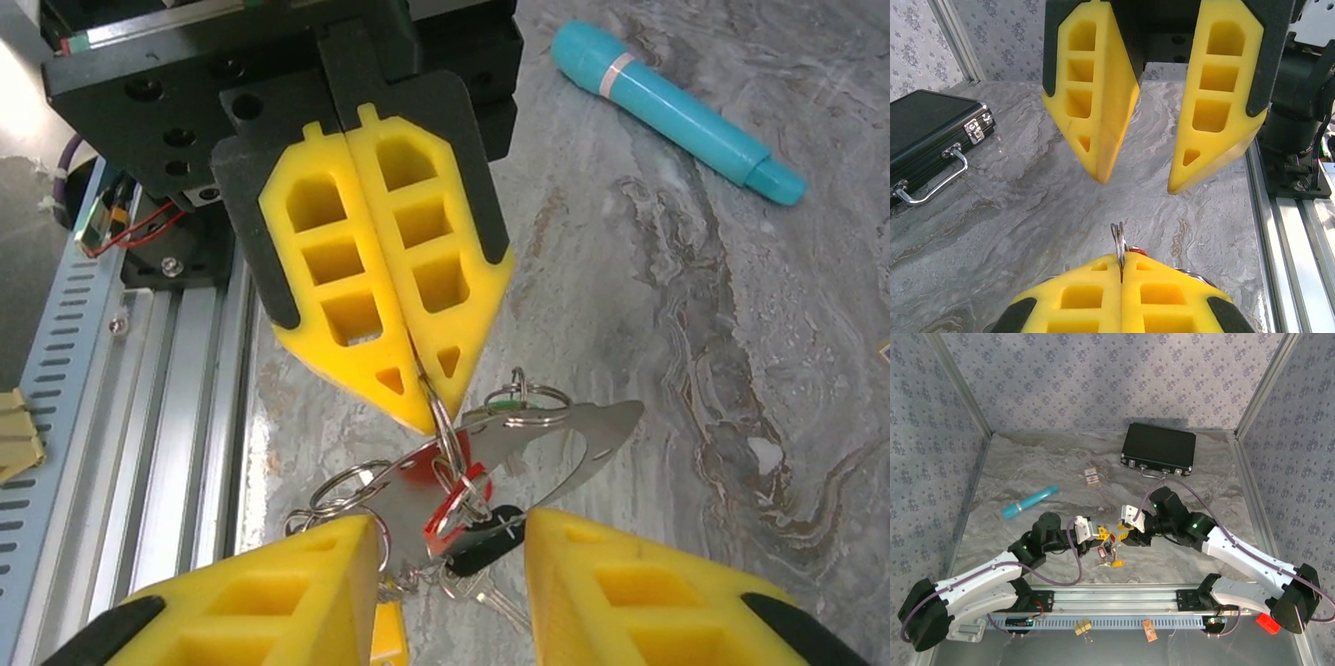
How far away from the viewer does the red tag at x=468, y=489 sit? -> about 118 mm
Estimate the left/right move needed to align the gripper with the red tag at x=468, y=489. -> right by 4 mm
